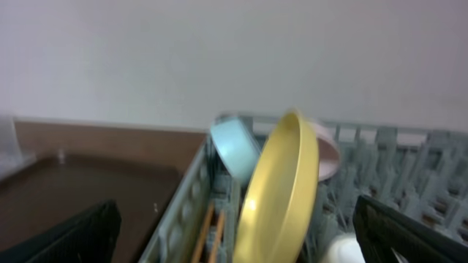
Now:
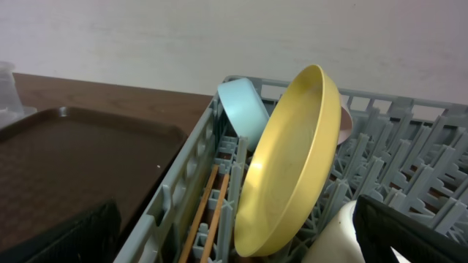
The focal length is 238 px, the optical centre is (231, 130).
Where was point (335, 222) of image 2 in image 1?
[325, 257]
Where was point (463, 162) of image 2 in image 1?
[452, 186]
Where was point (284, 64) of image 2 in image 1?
[273, 100]
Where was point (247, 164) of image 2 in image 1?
[241, 203]
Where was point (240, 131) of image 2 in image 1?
[233, 169]
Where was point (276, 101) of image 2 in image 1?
[267, 137]
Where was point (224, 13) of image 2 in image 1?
[214, 57]
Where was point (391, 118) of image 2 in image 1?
[379, 146]
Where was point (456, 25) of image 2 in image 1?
[425, 58]
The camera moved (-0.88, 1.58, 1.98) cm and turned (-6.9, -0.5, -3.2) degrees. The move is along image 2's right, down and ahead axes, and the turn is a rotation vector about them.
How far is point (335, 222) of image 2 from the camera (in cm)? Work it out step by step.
Same point in image 1: (325, 257)
Lens distortion: small
Without the rotation = (325, 257) rotated by (6.9, 0.5, 3.2) degrees = (316, 227)
Disparity in x = 316 - 335 = -19 px
Pixels from centre = 316 - 231 = 85 px
Depth = (focal length * move right - pixels from centre * move ahead) / disparity = (238 * (-0.88) - 85 * 1.98) / (-19) = (-209.44 - 168.3) / (-19) = -377.74 / (-19) = 19.9 cm
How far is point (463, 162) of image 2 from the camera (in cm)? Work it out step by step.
Same point in image 1: (452, 186)
Lens distortion: small
Without the rotation = (452, 186) rotated by (6.9, 0.5, 3.2) degrees = (448, 169)
Disparity in x = 448 - 463 = -15 px
Pixels from centre = 448 - 231 = 217 px
Depth = (focal length * move right - pixels from centre * move ahead) / disparity = (238 * (-0.88) - 217 * 1.98) / (-15) = (-209.44 - 429.66) / (-15) = -639.1 / (-15) = 42.6 cm
